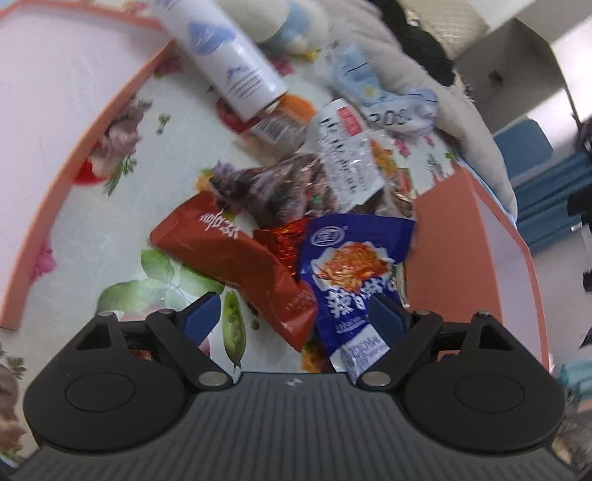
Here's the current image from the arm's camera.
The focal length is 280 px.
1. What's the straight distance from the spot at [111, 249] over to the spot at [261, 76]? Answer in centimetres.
The vector from the spot at [111, 249] to the spot at [261, 76] has a length of 20.2 cm.
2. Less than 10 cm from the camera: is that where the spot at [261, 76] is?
No.
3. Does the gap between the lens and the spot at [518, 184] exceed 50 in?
Yes.
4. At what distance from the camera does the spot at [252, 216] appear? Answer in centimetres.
The spot at [252, 216] appears at a camera distance of 22.5 cm.
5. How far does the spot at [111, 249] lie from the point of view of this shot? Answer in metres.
The spot at [111, 249] has a depth from the camera of 0.163 m.
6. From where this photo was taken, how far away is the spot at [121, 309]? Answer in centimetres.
The spot at [121, 309] has a depth from the camera of 15.2 cm.
